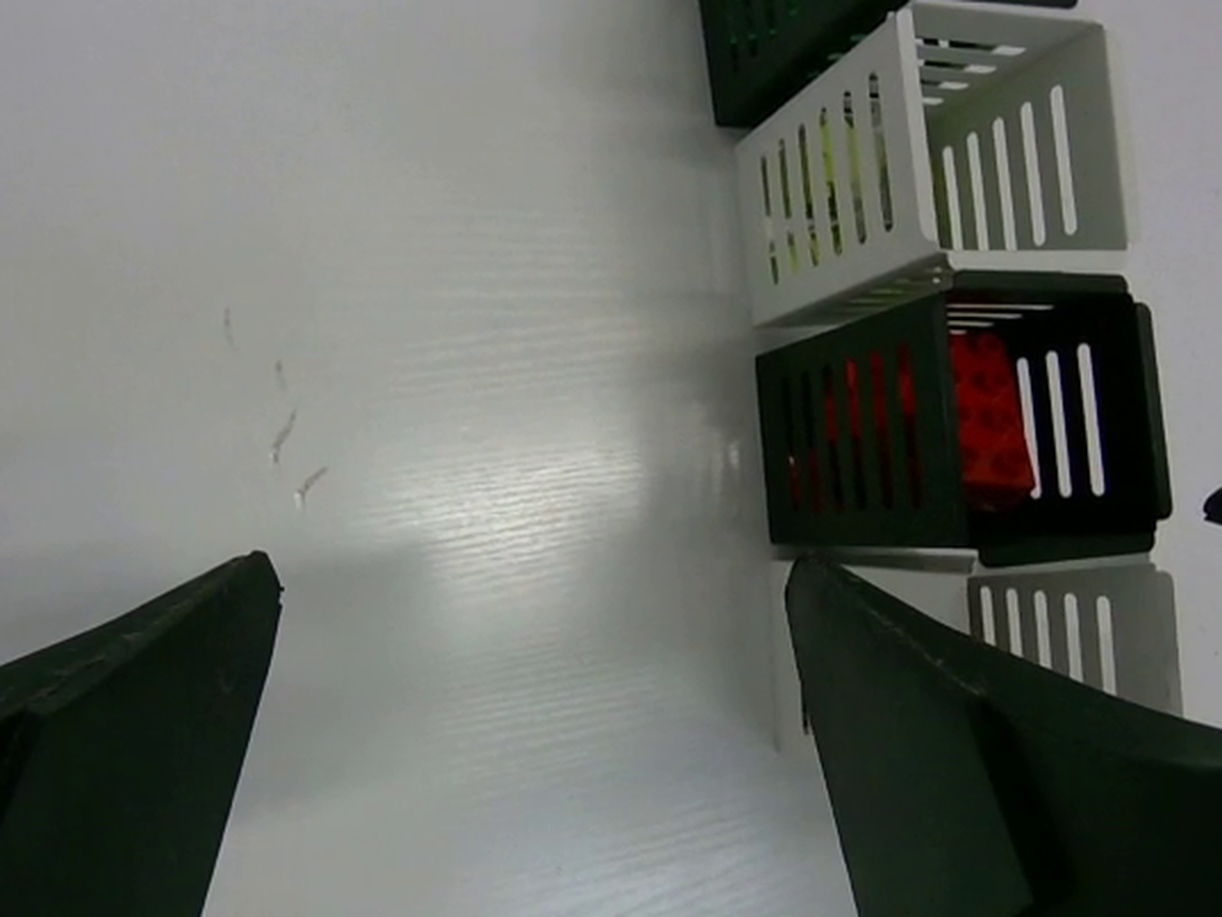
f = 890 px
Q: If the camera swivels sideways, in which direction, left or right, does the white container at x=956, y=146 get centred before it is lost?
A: right
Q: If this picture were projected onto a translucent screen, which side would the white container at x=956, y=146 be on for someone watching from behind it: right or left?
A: left
